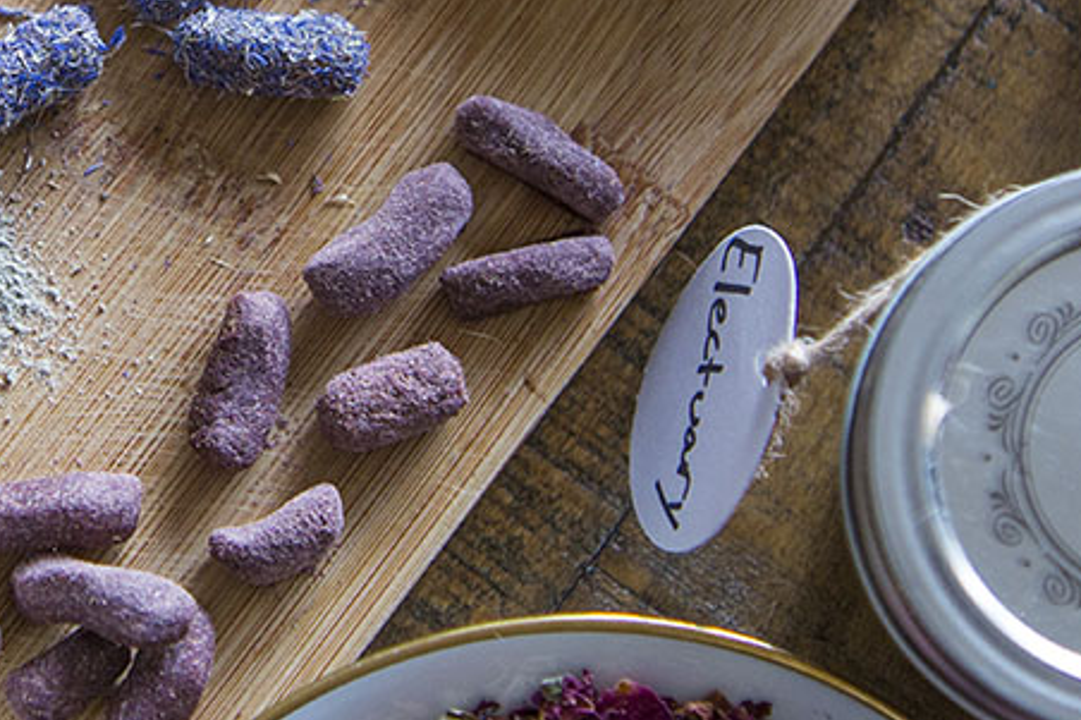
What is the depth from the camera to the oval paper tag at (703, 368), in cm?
46.1
